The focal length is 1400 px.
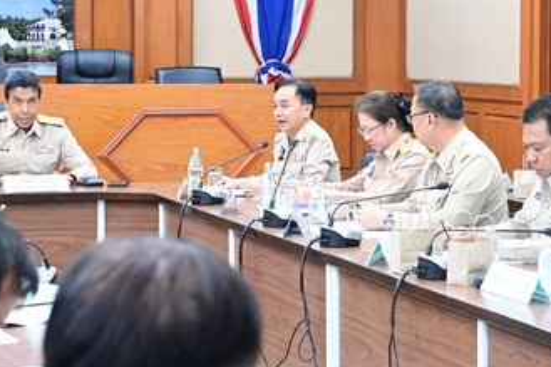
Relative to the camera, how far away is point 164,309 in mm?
1176

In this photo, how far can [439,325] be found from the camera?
3.80 meters

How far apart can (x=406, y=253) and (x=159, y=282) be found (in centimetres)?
297

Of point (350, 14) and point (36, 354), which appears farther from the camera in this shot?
point (350, 14)

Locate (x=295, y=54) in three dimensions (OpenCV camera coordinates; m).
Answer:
(0.15, -0.99, 10.71)

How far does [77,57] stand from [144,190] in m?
2.62

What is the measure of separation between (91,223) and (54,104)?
1.45 meters

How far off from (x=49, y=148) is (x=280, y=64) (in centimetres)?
376

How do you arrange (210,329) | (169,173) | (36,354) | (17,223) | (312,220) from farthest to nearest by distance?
(169,173)
(17,223)
(312,220)
(36,354)
(210,329)

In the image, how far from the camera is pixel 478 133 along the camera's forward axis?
9.78 meters

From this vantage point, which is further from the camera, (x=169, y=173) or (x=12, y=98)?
(x=169, y=173)

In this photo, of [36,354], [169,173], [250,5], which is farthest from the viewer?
[250,5]

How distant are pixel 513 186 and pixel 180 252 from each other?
5.30 metres

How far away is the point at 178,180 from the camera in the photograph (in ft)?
26.1

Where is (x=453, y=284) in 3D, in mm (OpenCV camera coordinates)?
(487, 276, 3829)

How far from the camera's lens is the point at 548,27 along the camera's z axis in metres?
9.03

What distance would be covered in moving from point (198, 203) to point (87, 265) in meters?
4.70

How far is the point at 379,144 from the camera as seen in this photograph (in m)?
6.22

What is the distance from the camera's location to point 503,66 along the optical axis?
30.8 feet

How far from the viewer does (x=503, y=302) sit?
3560mm

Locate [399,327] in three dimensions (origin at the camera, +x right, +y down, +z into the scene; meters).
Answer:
(0.36, 0.41, 4.04)

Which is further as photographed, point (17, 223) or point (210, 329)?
point (17, 223)

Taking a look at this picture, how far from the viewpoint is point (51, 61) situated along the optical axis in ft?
33.7
